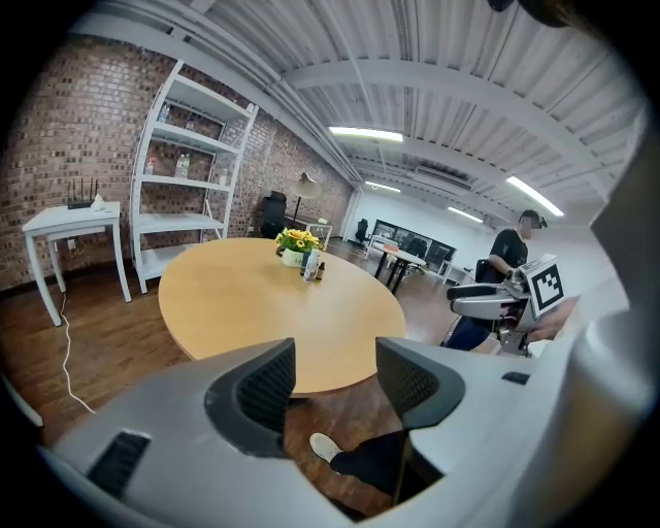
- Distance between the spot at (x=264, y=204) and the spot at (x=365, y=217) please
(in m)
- 4.07 meters
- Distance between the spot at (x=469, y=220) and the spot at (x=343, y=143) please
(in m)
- 4.95 meters
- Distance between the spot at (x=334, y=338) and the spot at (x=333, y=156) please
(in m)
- 4.73 meters
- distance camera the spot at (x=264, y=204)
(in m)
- 2.46 meters
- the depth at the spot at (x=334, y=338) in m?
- 0.39 meters
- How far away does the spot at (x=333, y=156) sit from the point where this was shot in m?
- 3.95 meters
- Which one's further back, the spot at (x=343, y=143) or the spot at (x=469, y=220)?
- The spot at (x=469, y=220)
